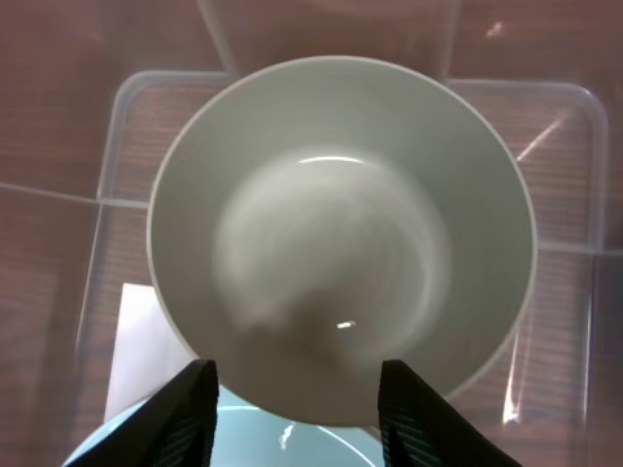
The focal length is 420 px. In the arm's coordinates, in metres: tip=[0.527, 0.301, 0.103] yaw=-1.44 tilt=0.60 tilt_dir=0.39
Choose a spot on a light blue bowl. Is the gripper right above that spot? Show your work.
Light blue bowl: at (258, 439)
Going straight down, the gripper lands at: (328, 340)
Offset right in the image ≈ -0.034 m
Offset up in the image ≈ -0.047 m
Image right, in the arm's axes = (cos(yaw), sin(yaw)) = (cos(-1.44), sin(-1.44)) = (0.130, -0.991)
Image up, in the arm's axes = (-sin(yaw), cos(yaw)) = (0.991, 0.130)
Move = offset right * image right + offset up * image up = -0.034 * (0.130, -0.991) + (-0.047) * (0.991, 0.130) = (-0.051, 0.028) m
Goal = tip + move = (0.527, 0.301) + (-0.051, 0.028) = (0.476, 0.329) m
Length of the move = sqrt((-0.051)^2 + 0.028^2) = 0.058 m
Lined up (within 0.02 m)? 0.058 >= 0.02, so no
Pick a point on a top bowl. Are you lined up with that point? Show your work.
Top bowl: at (342, 234)
Going straight down, the gripper lands at: (328, 340)
Offset right in the image ≈ 0.007 m
Offset up in the image ≈ 0.050 m
Image right, in the arm's axes = (cos(yaw), sin(yaw)) = (cos(-1.44), sin(-1.44)) = (0.130, -0.991)
Image up, in the arm's axes = (-sin(yaw), cos(yaw)) = (0.991, 0.130)
Move = offset right * image right + offset up * image up = 0.007 * (0.130, -0.991) + 0.050 * (0.991, 0.130) = (0.050, 0.000) m
Goal = tip + move = (0.527, 0.301) + (0.050, 0.000) = (0.577, 0.301) m
Length of the move = sqrt(0.050^2 + 0.000^2) = 0.050 m
Lined up (within 0.02 m)? 0.050 >= 0.02, so no
